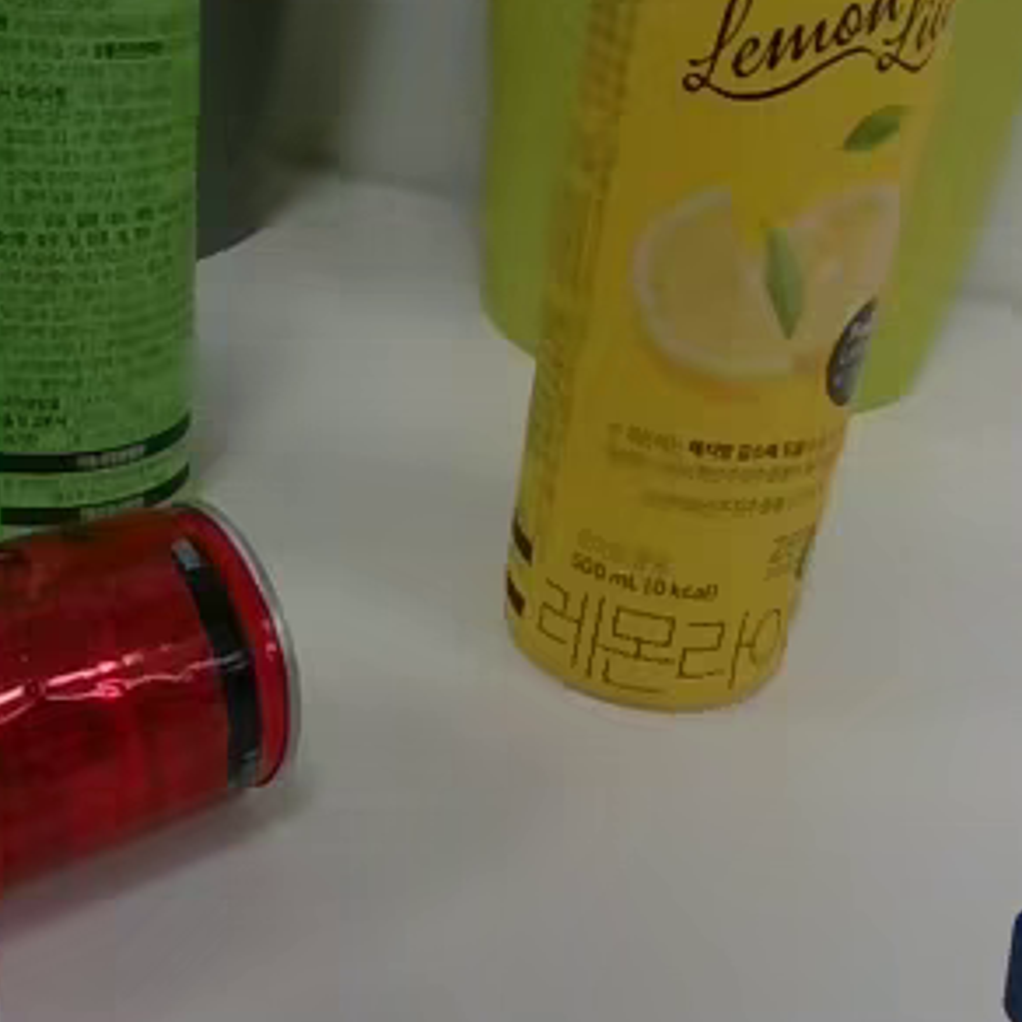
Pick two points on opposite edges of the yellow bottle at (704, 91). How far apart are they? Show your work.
Real size ≈ 5.9 cm
Endpoints: (581, 72), (924, 126)
Size in the image = √((924 - 581)² + (126 - 72)²) = 347 px
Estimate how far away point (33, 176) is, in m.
0.26
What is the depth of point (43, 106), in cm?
25.4
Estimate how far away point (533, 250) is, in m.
0.43
